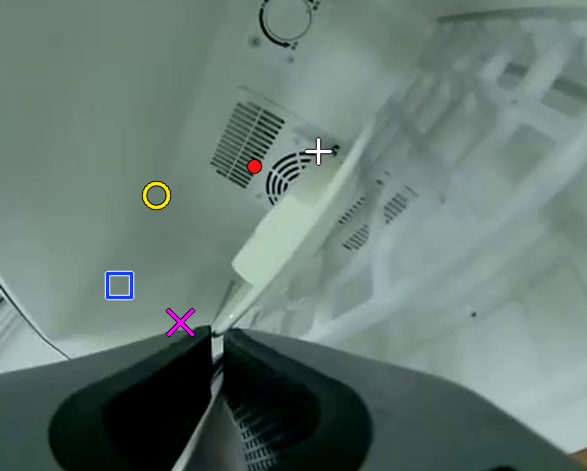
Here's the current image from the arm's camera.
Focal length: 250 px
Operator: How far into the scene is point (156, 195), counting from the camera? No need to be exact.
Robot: That's 279 mm.
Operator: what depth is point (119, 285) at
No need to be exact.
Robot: Maybe 251 mm.
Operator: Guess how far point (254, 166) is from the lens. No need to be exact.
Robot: Somewhere near 253 mm.
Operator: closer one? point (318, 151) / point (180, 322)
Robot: That would be point (318, 151).
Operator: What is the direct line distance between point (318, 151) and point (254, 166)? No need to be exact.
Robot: I get 66 mm.
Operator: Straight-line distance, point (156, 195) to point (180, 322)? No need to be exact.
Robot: I'd say 162 mm.
